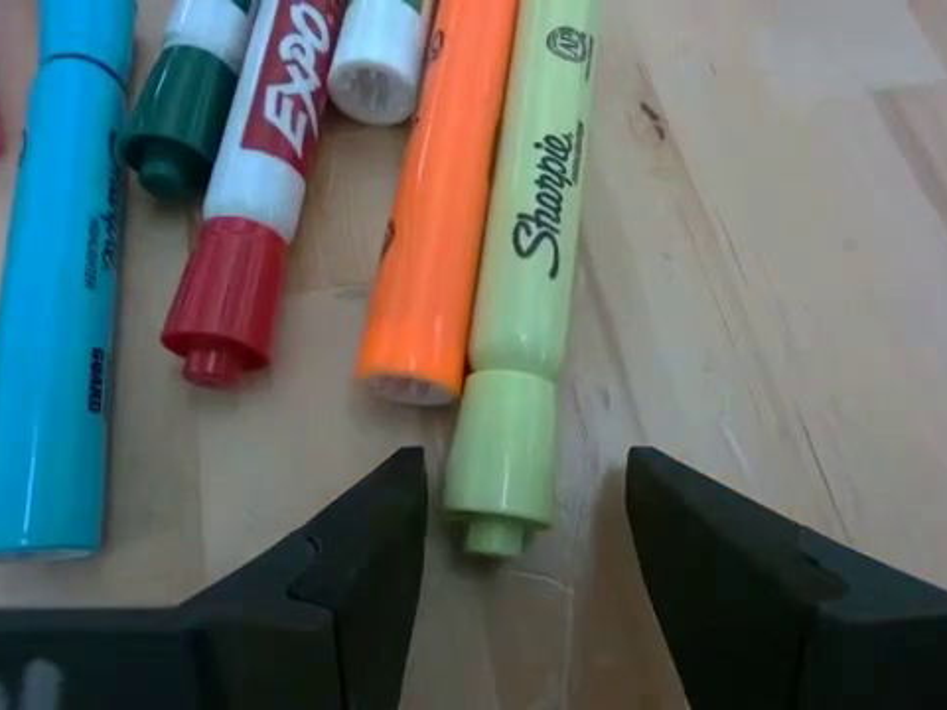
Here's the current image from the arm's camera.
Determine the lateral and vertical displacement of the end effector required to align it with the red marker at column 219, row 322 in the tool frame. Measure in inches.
Left 2.0 inches / up 1.0 inches.
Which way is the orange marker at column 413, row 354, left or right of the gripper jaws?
Left.
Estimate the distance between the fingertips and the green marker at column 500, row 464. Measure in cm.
1.1 centimetres.
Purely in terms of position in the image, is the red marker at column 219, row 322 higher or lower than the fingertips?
Higher.
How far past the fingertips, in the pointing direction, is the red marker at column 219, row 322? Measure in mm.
5 millimetres.
